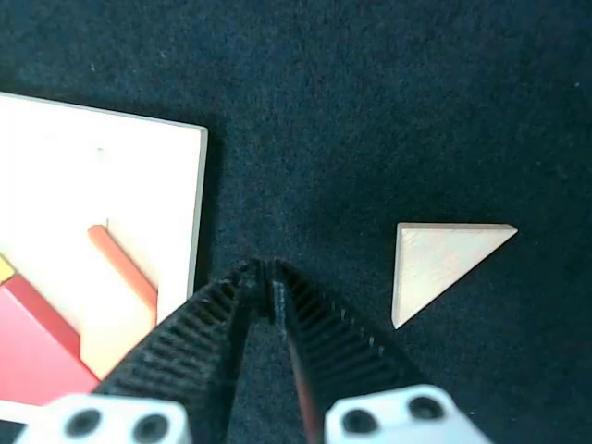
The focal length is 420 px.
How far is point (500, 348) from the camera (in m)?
0.150
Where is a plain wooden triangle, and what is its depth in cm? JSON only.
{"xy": [437, 265], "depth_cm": 13.4}
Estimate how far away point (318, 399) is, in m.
0.082
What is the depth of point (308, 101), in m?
0.129
